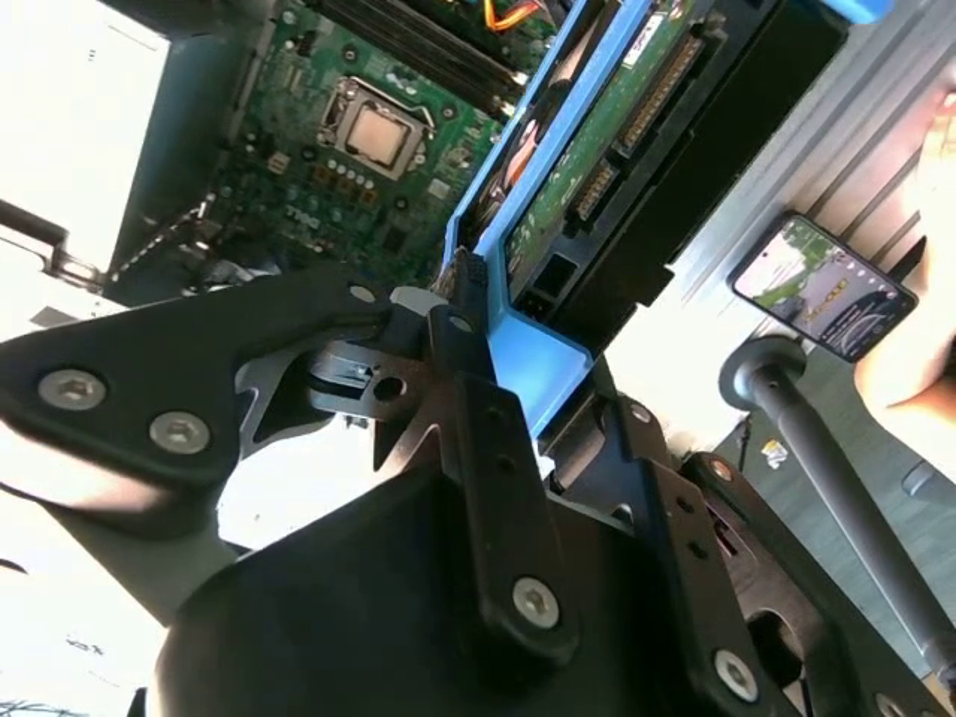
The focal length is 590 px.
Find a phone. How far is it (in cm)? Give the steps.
Position in the image: (817, 287)
Edges: (795, 329), (851, 251)
Apparent span = sqrt((851 - 795)^2 + (329 - 251)^2) = 96 px
Real span: about 7.6 cm
Depth = focal length * real span / apparent span = 590 * 7.6 / 96 = 46.7 cm
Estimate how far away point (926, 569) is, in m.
1.992
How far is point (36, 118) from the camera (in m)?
0.279
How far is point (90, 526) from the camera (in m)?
0.063
